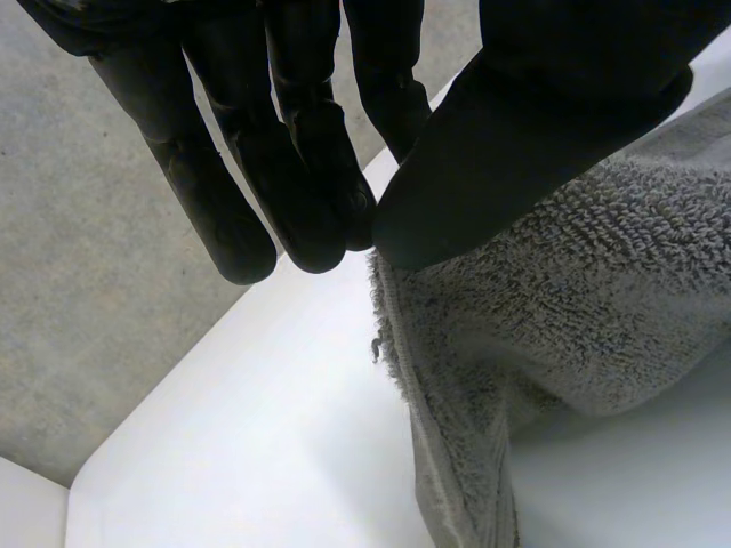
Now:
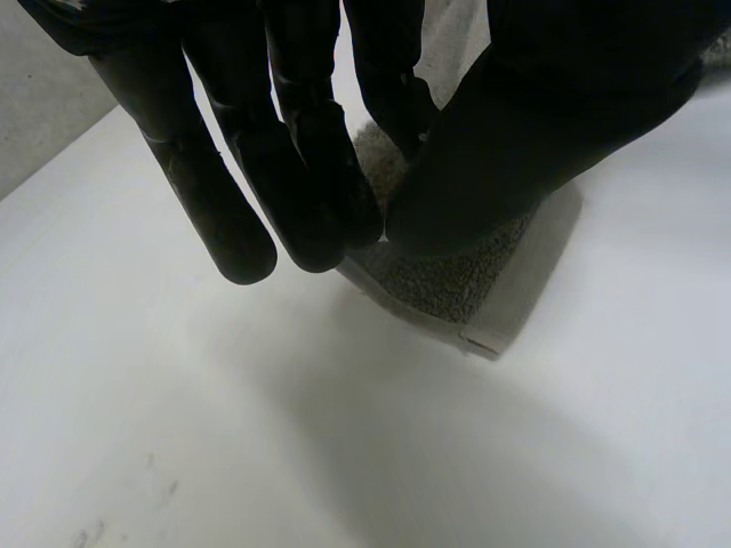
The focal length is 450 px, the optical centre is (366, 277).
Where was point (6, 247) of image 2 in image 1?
[233, 358]
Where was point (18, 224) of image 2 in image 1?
[239, 338]
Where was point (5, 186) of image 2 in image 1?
[224, 305]
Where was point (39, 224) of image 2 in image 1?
[255, 338]
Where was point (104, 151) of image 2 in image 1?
[297, 275]
